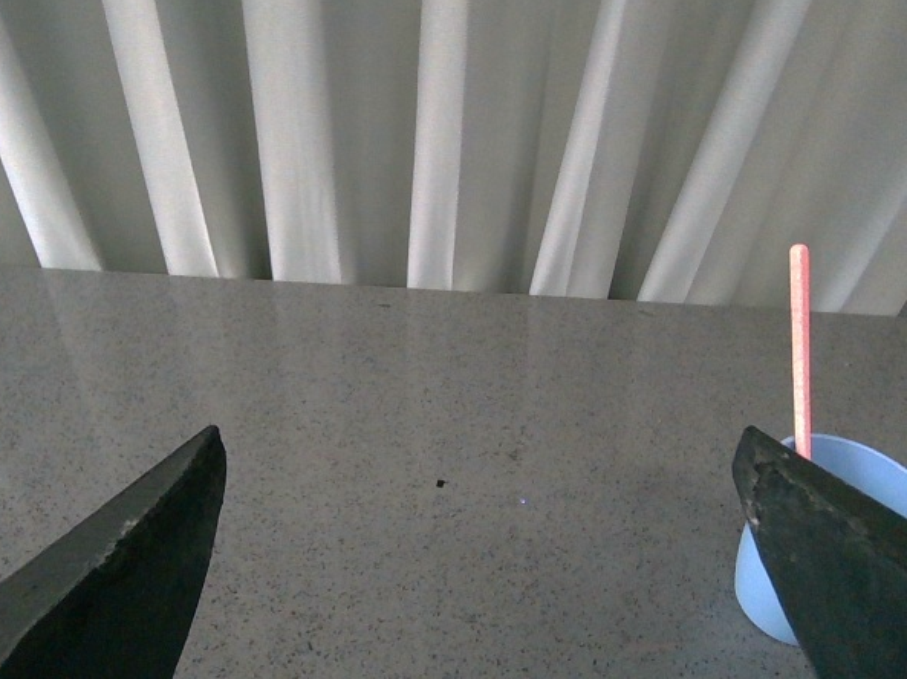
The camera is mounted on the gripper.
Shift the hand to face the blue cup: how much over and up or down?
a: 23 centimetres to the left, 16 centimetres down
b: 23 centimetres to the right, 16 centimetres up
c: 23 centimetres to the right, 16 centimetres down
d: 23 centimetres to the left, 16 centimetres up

c: 23 centimetres to the right, 16 centimetres down

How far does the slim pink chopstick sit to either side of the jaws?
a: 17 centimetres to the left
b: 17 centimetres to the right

b: 17 centimetres to the right

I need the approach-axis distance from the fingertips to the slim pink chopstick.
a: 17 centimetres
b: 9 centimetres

a: 17 centimetres

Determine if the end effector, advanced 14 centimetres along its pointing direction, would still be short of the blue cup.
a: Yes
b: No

a: Yes

